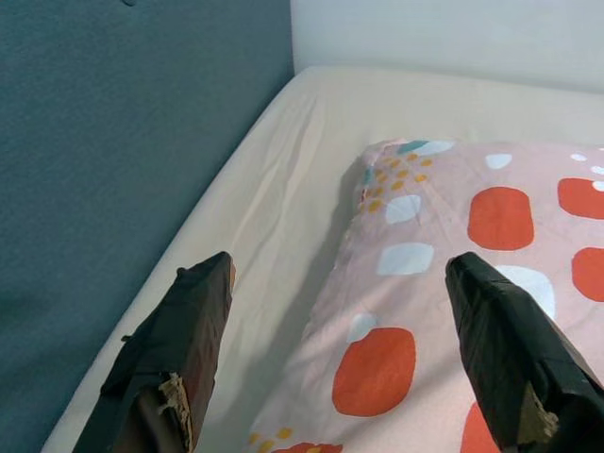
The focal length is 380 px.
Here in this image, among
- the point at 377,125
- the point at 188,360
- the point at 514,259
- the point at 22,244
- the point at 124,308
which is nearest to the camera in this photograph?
the point at 188,360

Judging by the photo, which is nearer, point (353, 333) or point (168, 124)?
point (353, 333)

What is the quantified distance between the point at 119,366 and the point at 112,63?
0.370 m

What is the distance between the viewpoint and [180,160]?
1.654 feet

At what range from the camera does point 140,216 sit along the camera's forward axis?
0.444 m

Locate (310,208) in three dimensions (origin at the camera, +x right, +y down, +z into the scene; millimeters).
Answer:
(12, -19, 491)

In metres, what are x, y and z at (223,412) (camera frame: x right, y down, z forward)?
(-0.069, 0.168, 0.343)

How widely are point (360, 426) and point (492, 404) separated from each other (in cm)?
13.7

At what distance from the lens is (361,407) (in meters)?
0.208

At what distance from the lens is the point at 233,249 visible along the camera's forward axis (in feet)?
1.502

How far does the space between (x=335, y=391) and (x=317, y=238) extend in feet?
0.812

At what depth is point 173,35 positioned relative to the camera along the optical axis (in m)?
0.432

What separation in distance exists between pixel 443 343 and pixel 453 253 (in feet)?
0.227

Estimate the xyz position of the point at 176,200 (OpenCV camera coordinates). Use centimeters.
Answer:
(-16.4, -3.0, 51.1)

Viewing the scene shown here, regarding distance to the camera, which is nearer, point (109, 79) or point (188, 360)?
point (188, 360)

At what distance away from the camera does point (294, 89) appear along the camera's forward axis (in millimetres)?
699

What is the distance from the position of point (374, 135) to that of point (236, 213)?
0.242 meters

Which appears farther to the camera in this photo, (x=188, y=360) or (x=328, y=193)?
(x=328, y=193)

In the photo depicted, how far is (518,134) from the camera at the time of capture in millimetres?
584

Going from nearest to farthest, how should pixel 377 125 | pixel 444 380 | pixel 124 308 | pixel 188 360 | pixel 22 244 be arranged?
1. pixel 188 360
2. pixel 444 380
3. pixel 22 244
4. pixel 124 308
5. pixel 377 125

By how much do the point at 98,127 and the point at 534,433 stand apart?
0.392m

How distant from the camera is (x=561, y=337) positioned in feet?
0.227

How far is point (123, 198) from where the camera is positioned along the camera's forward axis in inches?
16.18
